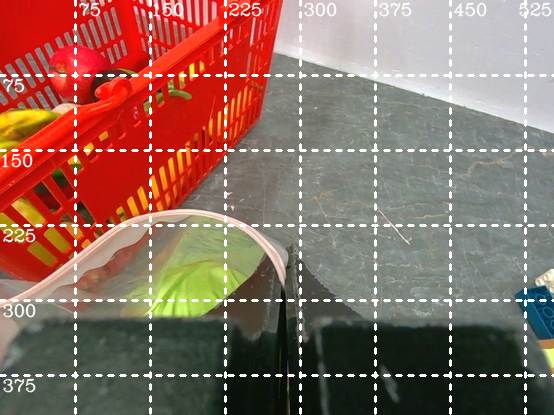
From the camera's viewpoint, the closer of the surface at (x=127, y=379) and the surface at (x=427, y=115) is the surface at (x=127, y=379).
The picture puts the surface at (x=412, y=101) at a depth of six hundred sixty-nine millimetres.
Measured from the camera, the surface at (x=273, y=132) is five hundred ninety-seven millimetres away.
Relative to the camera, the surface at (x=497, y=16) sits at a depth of five hundred seventy millimetres.
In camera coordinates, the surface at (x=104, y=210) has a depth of three hundred forty-six millimetres.
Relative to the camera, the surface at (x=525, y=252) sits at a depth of four hundred ninety-five millimetres.
